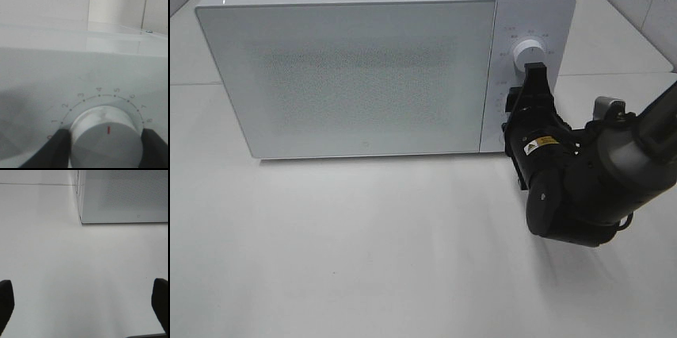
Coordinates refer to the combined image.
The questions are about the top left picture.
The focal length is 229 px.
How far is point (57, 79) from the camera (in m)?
0.107
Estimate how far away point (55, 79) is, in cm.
10.7
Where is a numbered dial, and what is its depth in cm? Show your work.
Pixel: (105, 148)
Edges: (71, 145), (142, 144)
Span in the image = √((142 − 71)² + (145 − 144)²) = 71 px
True span ≈ 3.4 cm
Depth = focal length × true span ÷ span in the image = 229 × 3.4 ÷ 71 = 11.0 cm
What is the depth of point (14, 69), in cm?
10.3
